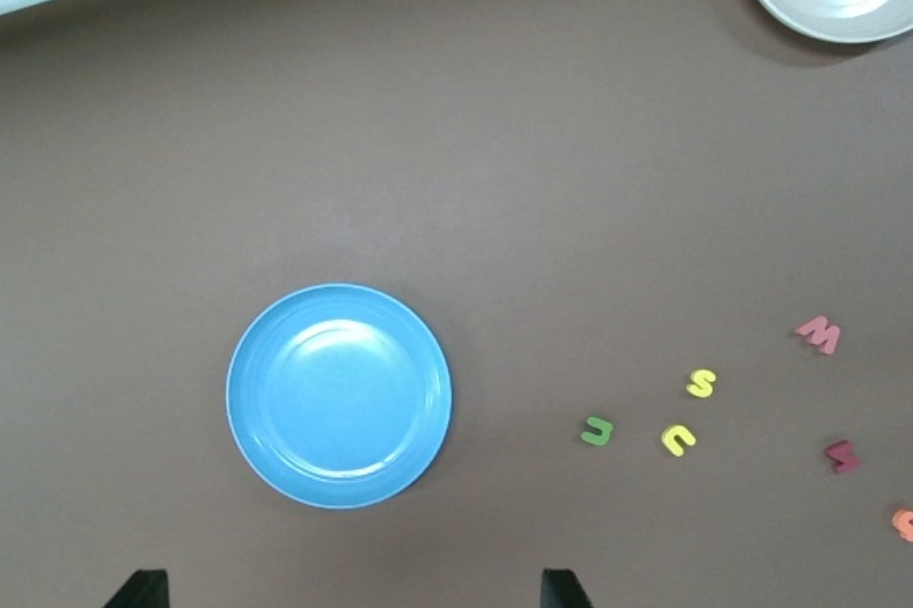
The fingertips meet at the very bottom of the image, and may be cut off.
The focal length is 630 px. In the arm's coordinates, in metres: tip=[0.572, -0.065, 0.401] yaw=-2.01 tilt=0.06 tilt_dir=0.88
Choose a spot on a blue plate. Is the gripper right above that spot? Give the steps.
Blue plate: pixel (338, 395)
Going straight down, the gripper lands at: (410, 380)
Offset right in the image ≈ -0.066 m
Offset up in the image ≈ -0.012 m
Image right, in the arm's axes = (cos(yaw), sin(yaw)) = (cos(-2.01), sin(-2.01)) = (-0.425, -0.905)
Image up, in the arm's axes = (-sin(yaw), cos(yaw)) = (0.905, -0.425)
Move = offset right × image right + offset up × image up = -0.066 × (-0.425, -0.905) + (-0.012) × (0.905, -0.425) = (0.017, 0.065) m
New position = tip + move = (0.572, -0.065) + (0.017, 0.065) = (0.589, 0.000) m
Length of the move = √(0.017² + 0.065²) = 0.067 m
Lined up (within 0.02 m)? 0.067 ≥ 0.02, so no
